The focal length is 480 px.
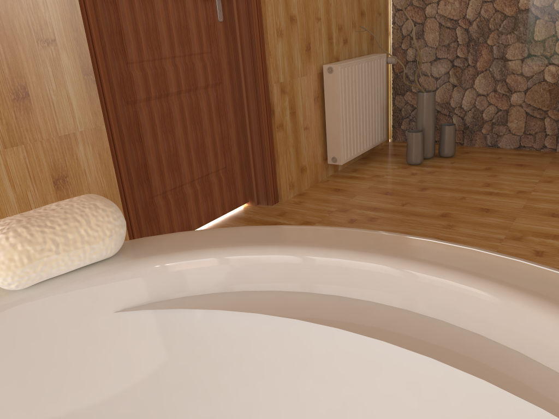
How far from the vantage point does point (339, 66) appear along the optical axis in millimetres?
2795

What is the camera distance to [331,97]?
288cm

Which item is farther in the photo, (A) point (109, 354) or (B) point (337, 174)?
(B) point (337, 174)

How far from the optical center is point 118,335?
58 centimetres

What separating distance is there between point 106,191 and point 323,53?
64.9 inches

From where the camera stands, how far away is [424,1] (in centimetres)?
335

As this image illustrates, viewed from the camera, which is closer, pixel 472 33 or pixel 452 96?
pixel 472 33

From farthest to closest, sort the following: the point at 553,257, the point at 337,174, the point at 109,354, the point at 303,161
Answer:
the point at 337,174, the point at 303,161, the point at 553,257, the point at 109,354

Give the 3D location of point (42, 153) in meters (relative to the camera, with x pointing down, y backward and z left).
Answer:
(-0.18, -1.57, 0.77)

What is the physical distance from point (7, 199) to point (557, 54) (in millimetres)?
3120

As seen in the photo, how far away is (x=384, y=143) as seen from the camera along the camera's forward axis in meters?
3.79

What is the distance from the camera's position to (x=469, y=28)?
3243 millimetres

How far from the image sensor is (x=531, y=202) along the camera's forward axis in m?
2.44

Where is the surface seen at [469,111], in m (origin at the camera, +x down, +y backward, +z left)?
(-0.69, -3.42, -1.34)

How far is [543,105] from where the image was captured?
3143 mm

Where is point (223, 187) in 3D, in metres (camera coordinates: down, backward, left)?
(-0.12, -2.55, 0.29)

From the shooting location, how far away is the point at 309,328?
1.93 ft

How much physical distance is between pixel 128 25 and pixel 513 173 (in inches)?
89.7

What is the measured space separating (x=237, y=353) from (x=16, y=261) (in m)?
0.28

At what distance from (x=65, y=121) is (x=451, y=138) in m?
2.48

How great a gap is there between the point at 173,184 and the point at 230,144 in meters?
0.43

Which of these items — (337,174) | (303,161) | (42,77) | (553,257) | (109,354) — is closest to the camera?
(109,354)

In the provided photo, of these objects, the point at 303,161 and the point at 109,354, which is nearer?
the point at 109,354
